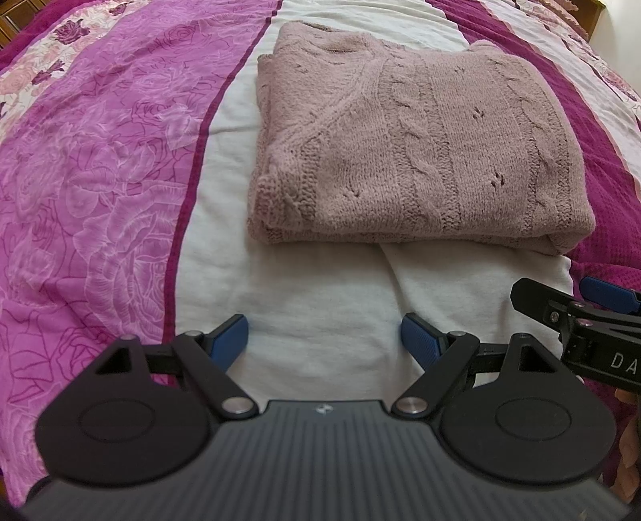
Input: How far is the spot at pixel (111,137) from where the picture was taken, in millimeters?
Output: 201 mm, roughly.
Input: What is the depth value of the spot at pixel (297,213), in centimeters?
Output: It's about 12.2 cm away.
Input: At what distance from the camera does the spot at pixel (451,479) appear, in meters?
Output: Roughly 0.036 m.
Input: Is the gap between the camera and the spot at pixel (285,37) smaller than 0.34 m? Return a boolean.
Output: True
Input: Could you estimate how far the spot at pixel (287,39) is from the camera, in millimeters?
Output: 166 mm, roughly.
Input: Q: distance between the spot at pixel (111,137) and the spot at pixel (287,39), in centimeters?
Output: Close to 17.3 cm.
